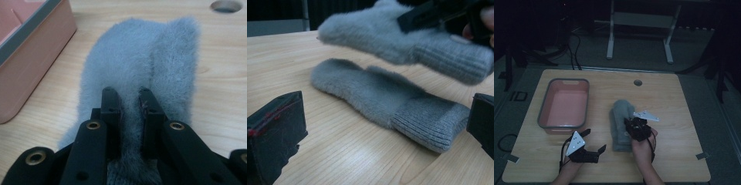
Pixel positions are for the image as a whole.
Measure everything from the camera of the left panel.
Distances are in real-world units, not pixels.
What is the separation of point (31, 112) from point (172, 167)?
22.7 centimetres

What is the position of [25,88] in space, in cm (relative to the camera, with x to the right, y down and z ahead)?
(-14.6, -0.5, 23.8)

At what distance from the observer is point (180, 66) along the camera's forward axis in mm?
124

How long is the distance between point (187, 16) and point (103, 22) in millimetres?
165

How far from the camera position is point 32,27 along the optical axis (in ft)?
0.733

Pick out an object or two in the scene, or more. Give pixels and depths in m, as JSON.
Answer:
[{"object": "held mitten", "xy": [146, 58], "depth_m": 0.129}]

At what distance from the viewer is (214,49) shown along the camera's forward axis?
266mm

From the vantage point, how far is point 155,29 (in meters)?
0.160

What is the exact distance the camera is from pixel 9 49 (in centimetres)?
19.5

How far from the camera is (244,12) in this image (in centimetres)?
31.1

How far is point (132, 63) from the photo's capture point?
123 millimetres

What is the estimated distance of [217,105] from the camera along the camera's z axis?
21.0cm

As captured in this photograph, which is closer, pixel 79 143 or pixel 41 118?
pixel 79 143

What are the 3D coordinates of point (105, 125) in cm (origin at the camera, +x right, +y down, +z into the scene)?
(-0.8, 1.4, 7.1)

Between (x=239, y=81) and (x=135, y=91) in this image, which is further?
(x=239, y=81)

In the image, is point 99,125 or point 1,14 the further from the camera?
point 1,14

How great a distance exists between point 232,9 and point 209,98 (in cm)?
21.3

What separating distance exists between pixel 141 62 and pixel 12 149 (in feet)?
0.652
